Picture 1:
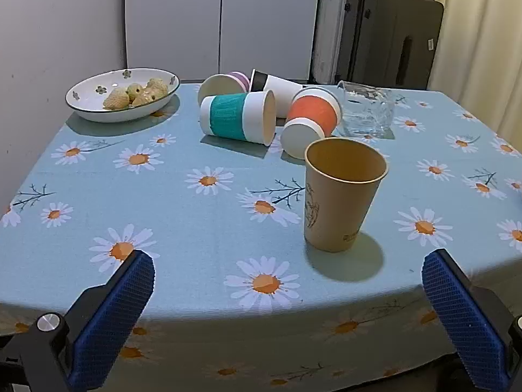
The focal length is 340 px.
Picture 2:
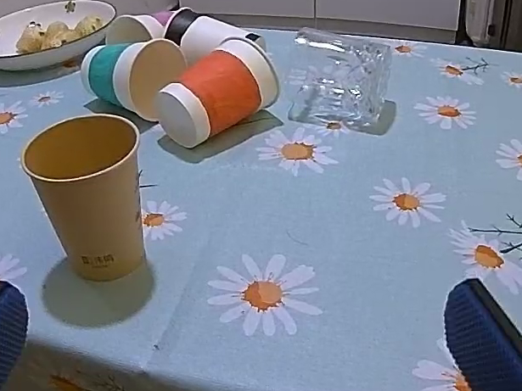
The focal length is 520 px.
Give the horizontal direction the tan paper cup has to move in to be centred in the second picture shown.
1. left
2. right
2
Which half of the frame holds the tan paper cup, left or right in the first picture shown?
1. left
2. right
2
